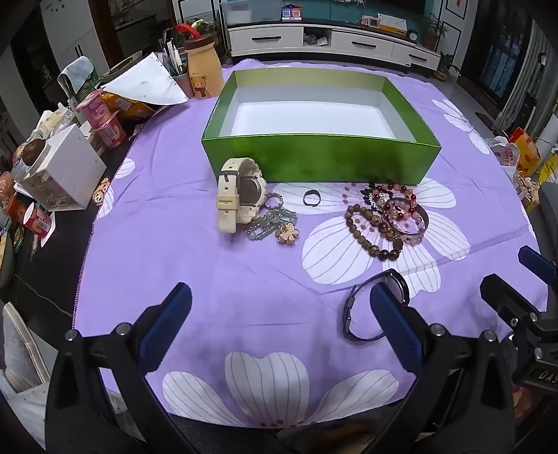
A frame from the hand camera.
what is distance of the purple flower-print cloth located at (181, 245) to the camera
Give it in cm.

22.7

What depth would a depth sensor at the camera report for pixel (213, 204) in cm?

25.1

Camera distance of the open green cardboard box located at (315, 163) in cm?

23.2

